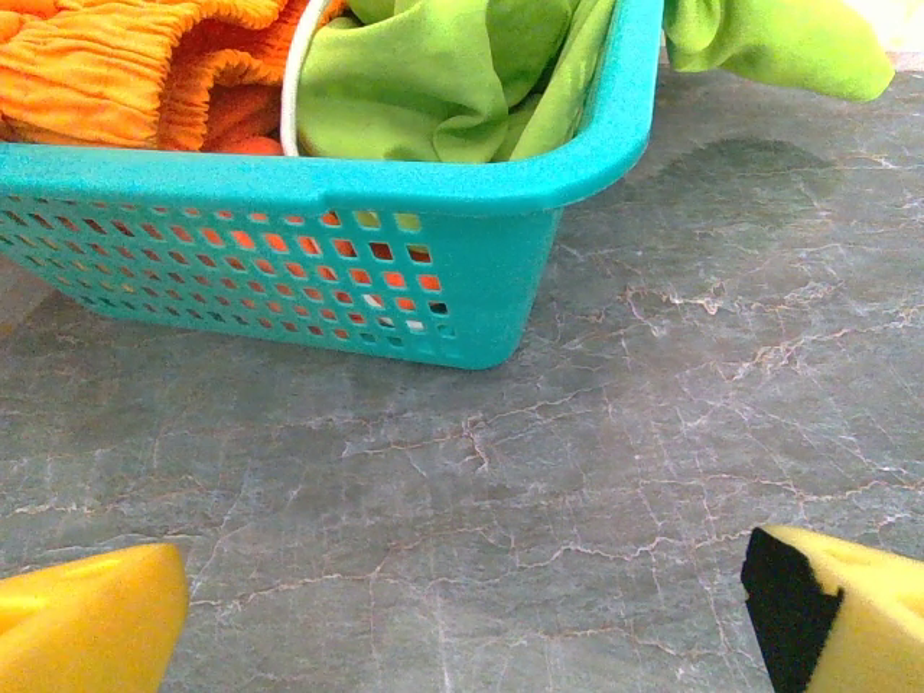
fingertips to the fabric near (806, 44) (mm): 255
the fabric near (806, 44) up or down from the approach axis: up
